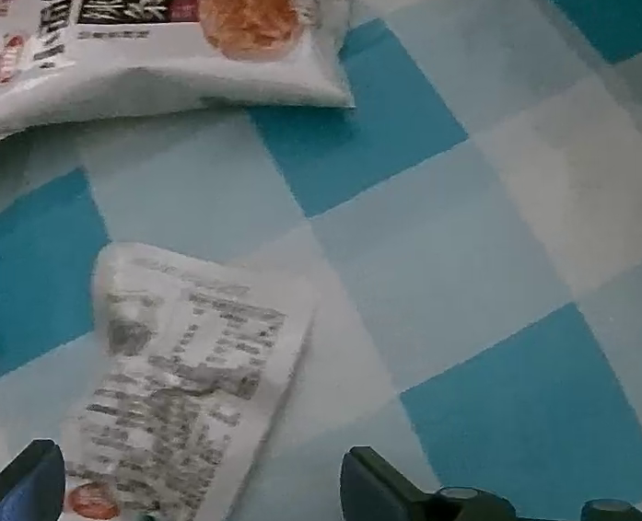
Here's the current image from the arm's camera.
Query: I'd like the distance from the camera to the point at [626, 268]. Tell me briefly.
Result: 7.0 in, roughly.
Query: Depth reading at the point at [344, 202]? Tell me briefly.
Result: About 7.7 in.
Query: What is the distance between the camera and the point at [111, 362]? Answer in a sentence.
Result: It's roughly 7.3 in from the lens.
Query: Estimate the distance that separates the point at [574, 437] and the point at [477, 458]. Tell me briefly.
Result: Looks like 1.0 in.
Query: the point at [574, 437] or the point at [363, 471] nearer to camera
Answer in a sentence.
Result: That's the point at [363, 471].
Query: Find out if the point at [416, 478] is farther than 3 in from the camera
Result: yes
